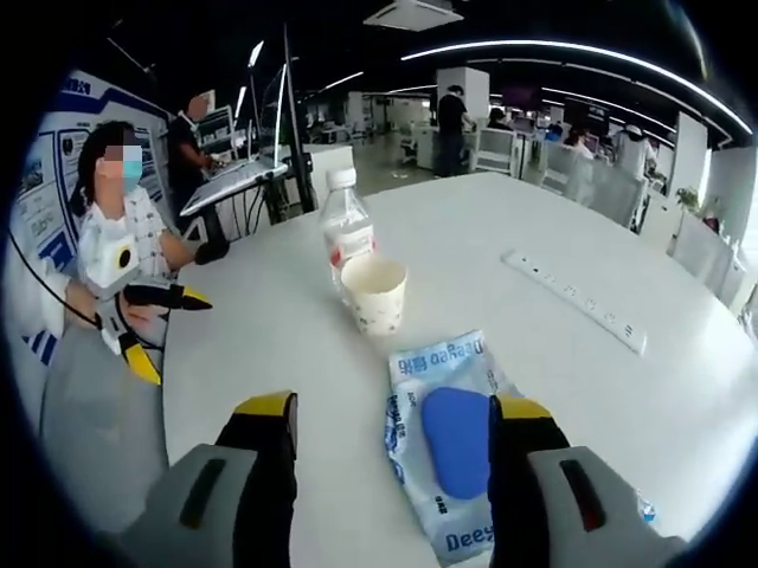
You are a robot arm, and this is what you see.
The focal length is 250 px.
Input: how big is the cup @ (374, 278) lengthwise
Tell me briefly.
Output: Probably 3.7in.
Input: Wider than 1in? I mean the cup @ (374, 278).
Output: yep
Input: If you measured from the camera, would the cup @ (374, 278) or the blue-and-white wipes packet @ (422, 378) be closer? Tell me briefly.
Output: Should be the blue-and-white wipes packet.
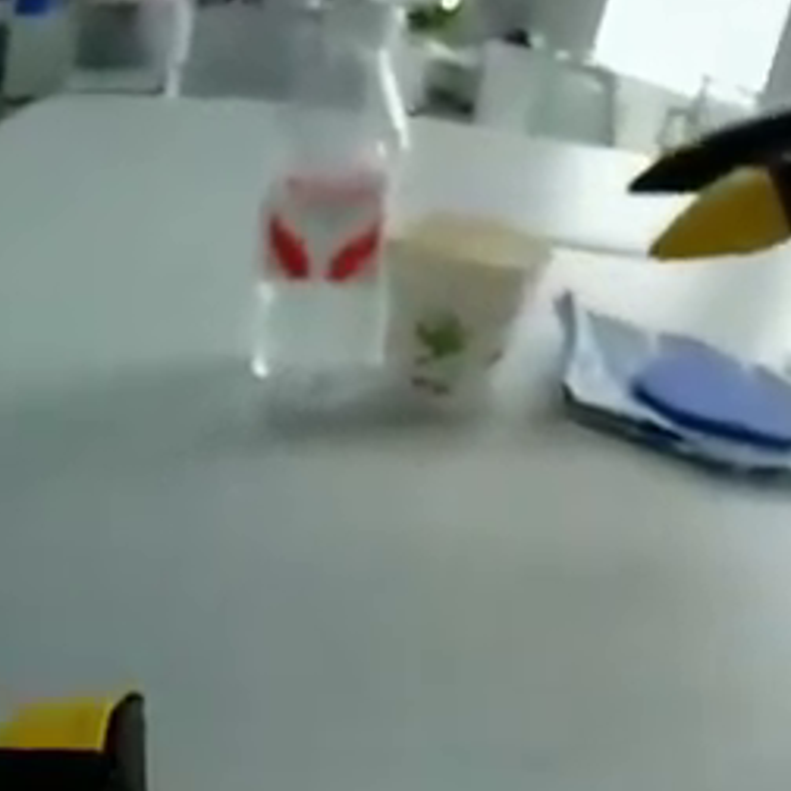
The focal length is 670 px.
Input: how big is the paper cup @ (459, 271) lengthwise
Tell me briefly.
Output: Probably 3.4in.
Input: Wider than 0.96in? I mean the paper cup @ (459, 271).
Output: yep
